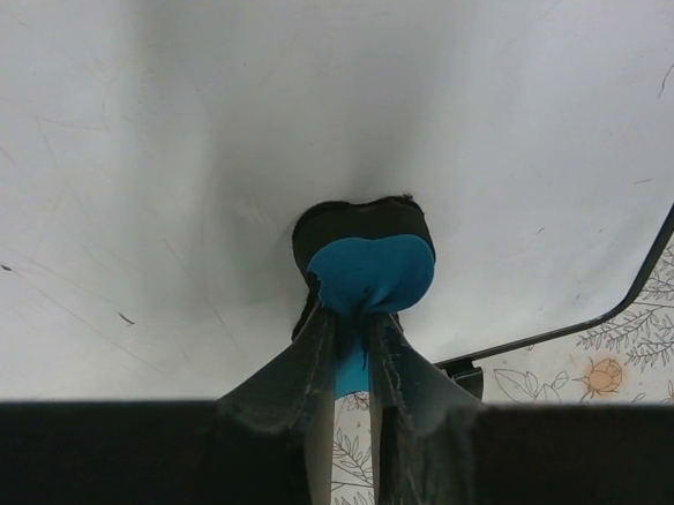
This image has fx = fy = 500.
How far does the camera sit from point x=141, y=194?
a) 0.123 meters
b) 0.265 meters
a) 0.123 meters

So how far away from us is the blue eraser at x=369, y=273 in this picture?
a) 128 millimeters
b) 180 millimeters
a) 128 millimeters

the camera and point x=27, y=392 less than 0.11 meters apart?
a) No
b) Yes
a) No

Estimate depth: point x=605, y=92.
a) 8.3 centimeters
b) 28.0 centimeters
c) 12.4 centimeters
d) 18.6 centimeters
c) 12.4 centimeters

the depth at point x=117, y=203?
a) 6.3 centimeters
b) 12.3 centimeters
b) 12.3 centimeters

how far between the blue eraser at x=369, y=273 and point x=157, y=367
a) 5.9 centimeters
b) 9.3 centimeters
b) 9.3 centimeters

